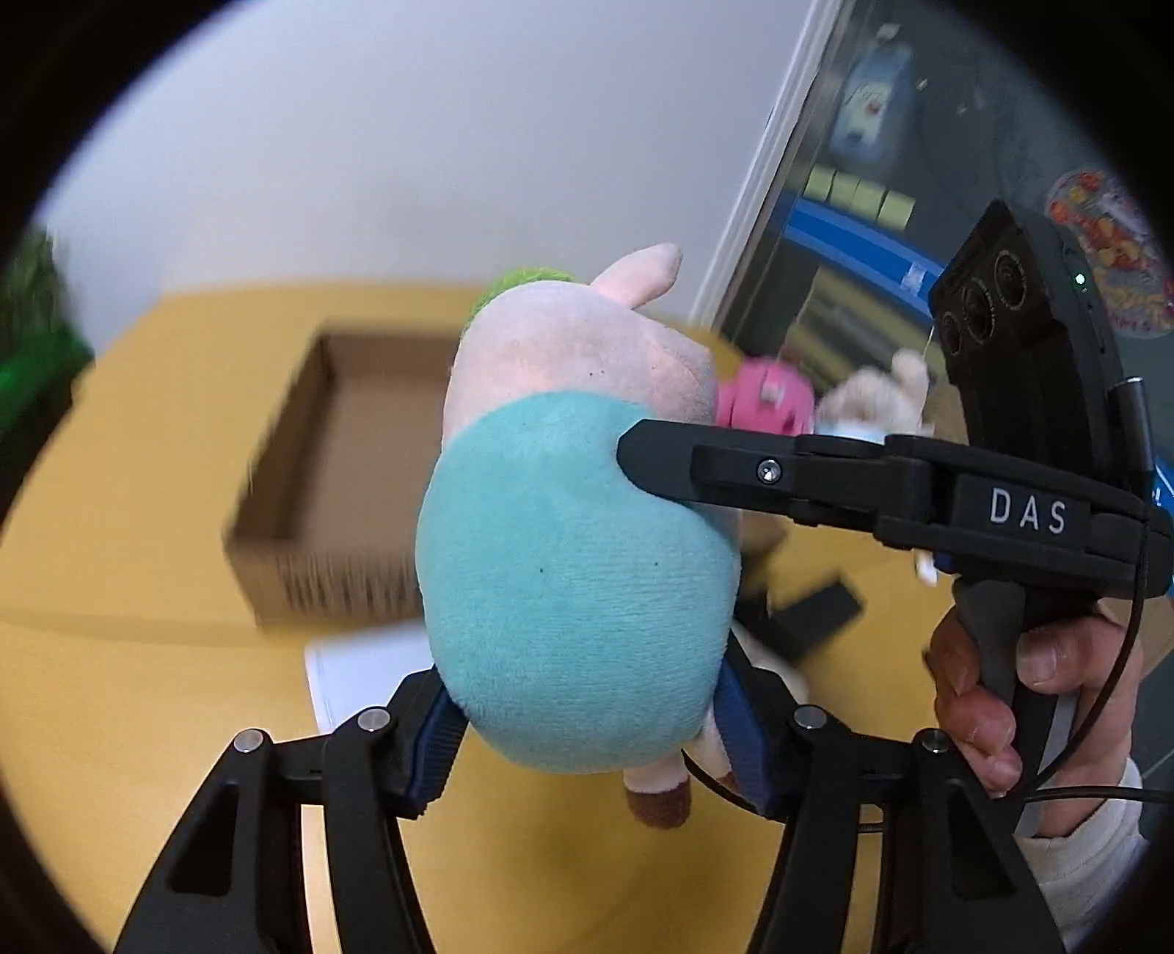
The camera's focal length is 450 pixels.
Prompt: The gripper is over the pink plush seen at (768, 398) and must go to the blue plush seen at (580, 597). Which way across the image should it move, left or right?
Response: left

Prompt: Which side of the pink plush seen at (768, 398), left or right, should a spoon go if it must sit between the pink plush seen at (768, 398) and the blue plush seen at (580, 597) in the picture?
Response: left

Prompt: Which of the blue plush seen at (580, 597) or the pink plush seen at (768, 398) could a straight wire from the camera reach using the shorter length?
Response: the blue plush

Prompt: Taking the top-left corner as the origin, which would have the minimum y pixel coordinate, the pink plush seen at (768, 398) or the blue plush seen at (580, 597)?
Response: the pink plush

